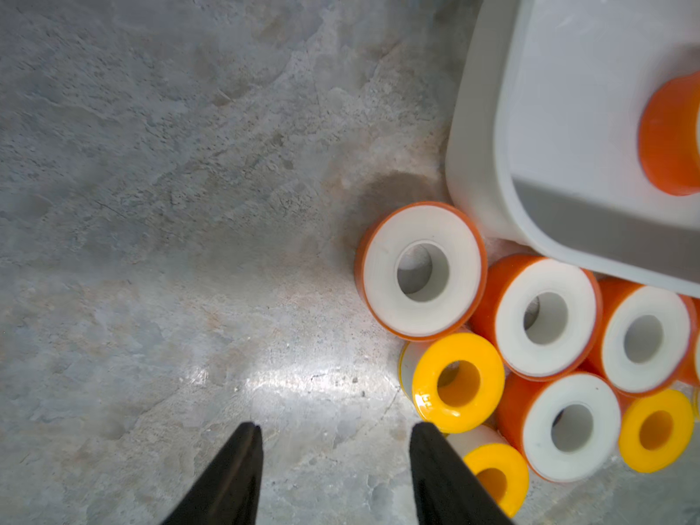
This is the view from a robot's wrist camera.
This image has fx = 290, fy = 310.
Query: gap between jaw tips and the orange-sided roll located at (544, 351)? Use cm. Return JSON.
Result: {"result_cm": 15.8}
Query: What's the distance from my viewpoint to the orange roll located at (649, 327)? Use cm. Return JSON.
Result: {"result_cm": 19.5}
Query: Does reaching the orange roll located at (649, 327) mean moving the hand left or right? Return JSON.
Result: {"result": "right"}
